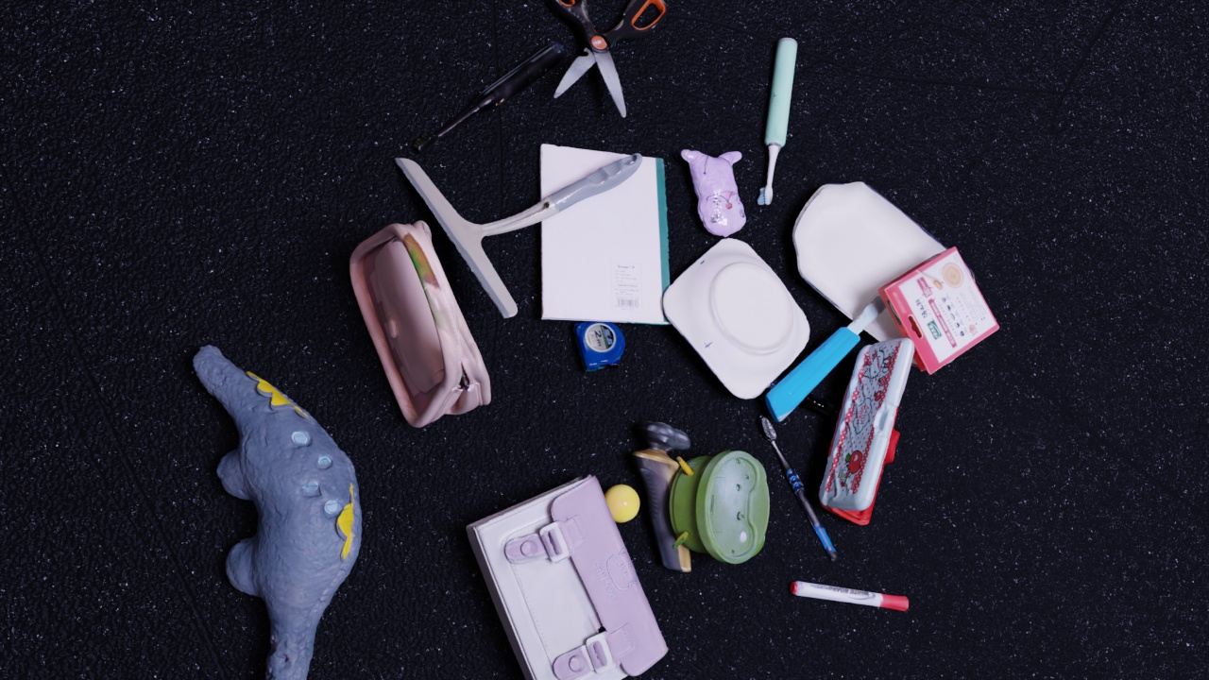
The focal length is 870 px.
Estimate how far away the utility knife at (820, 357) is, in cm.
101.0
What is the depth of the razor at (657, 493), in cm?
94.1
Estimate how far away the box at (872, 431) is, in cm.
97.8
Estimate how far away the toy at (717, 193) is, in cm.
103.0
